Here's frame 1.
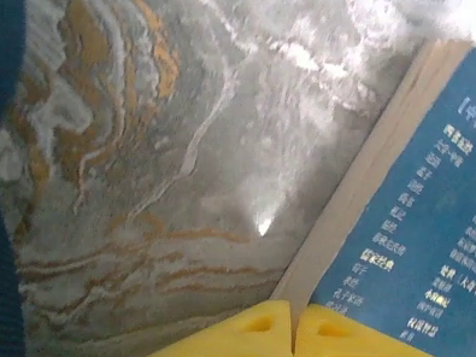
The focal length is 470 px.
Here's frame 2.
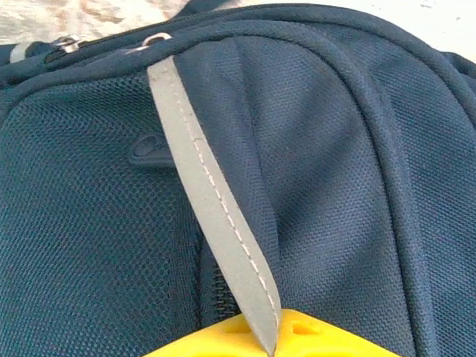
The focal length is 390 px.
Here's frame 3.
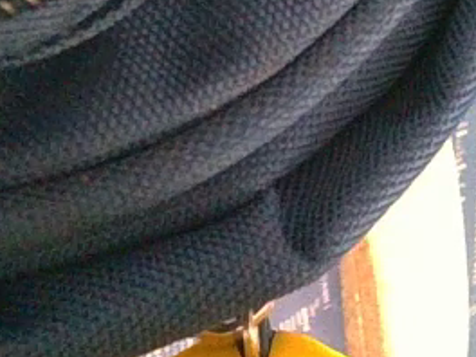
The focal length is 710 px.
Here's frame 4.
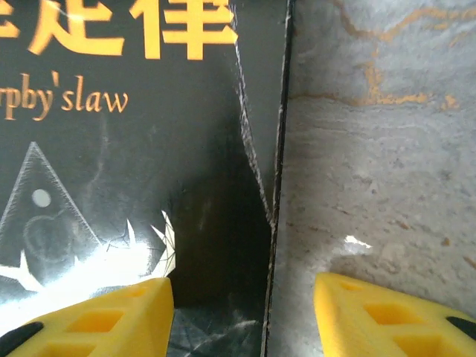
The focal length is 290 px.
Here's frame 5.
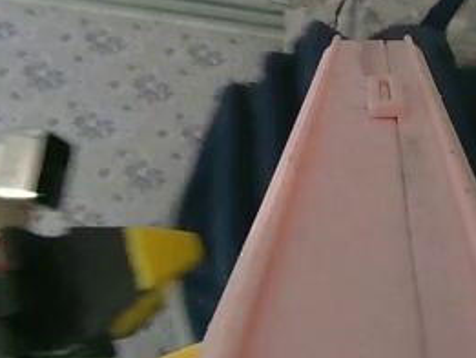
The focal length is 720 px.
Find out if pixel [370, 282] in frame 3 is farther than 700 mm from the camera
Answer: No.
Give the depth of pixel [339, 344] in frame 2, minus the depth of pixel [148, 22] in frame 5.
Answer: -896 mm.
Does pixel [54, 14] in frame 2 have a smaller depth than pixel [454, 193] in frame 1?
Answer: No.
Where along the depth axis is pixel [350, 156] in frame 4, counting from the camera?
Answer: 79 mm.
